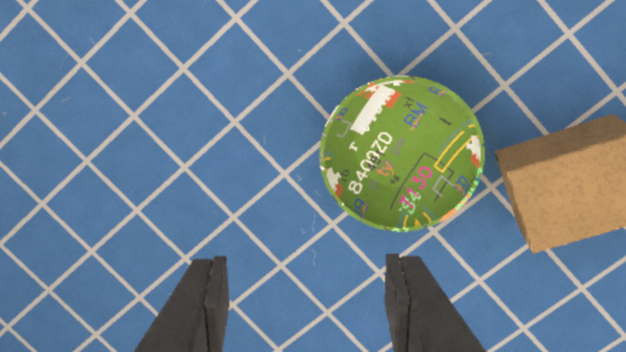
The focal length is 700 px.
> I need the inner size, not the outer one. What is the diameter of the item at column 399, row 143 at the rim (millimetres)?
81 millimeters
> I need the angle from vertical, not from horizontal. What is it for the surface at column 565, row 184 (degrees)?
90 deg
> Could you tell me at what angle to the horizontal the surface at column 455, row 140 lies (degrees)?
37 deg
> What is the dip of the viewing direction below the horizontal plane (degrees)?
70 deg
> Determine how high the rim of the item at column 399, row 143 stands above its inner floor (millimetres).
20 millimeters
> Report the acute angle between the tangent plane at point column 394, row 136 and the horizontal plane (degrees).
0 deg
